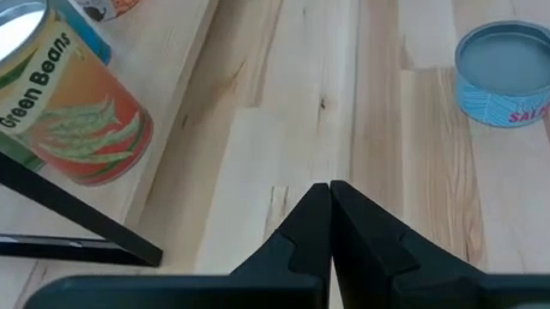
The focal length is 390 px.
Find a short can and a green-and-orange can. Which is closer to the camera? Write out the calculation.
Short can: pixel (512, 54), depth ≈ 24.8 cm
Green-and-orange can: pixel (12, 65), depth ≈ 17.9 cm
Depths: 17.9 < 24.8
Closer: green-and-orange can
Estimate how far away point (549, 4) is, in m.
0.30
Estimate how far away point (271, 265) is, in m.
0.06
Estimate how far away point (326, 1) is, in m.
0.37
